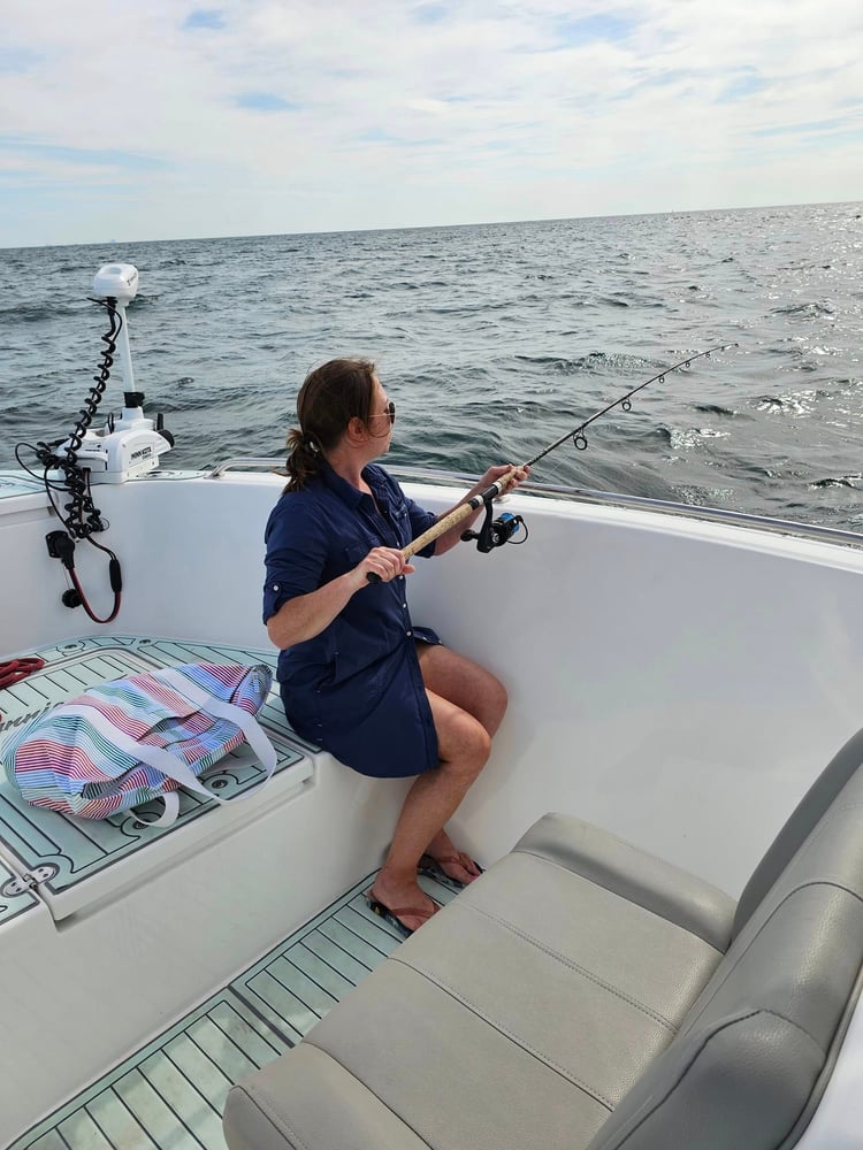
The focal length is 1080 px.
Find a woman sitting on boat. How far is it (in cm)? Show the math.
Pixel: (374, 630)
Edge pixels: (319, 368), (434, 911)
Apparent span = sqrt((434 - 319)^2 + (911 - 368)^2) = 555 px
True span ≈ 134.2 cm
Distance = focal length * true span / apparent span = 1080 * 134.2 / 555 = 261.1 cm
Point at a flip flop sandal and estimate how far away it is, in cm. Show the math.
Pixel: (399, 911)
Edge pixels: (368, 905), (427, 920)
Apparent span = sqrt((427 - 368)^2 + (920 - 905)^2) = 61 px
True span ≈ 15.4 cm
Distance = focal length * true span / apparent span = 1080 * 15.4 / 61 = 272.7 cm
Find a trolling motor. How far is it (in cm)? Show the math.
Pixel: (98, 446)
Edge pixels: (74, 605), (129, 263)
Apparent span = sqrt((129 - 74)^2 + (605 - 263)^2) = 346 px
True span ≈ 111.3 cm
Distance = focal length * true span / apparent span = 1080 * 111.3 / 346 = 347.4 cm
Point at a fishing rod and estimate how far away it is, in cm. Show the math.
Pixel: (498, 488)
Edge pixels: (371, 581), (733, 343)
Apparent span = sqrt((733 - 371)^2 + (581 - 343)^2) = 433 px
True span ≈ 107.0 cm
Distance = focal length * true span / apparent span = 1080 * 107.0 / 433 = 266.9 cm
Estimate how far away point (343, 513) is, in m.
2.575
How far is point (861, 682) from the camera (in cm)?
236.5
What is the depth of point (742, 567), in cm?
250.1
